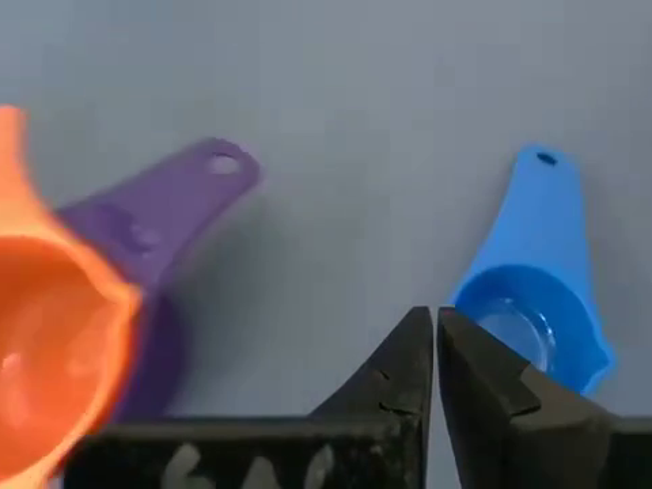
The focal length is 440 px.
**If the arm must stay on the far side of the purple cup at (x=162, y=196) from the orange cup at (x=46, y=304), which side of the purple cup at (x=162, y=196) should it be on, left or right?**
right

**Does a band rising from the image's bottom edge touch the orange cup at (x=46, y=304) before it touches the purple cup at (x=162, y=196)?**
yes

**From the camera's view, does putting your hand on the right side of the orange cup at (x=46, y=304) and pushing move the orange cup at (x=46, y=304) toward the purple cup at (x=162, y=196)?**
no

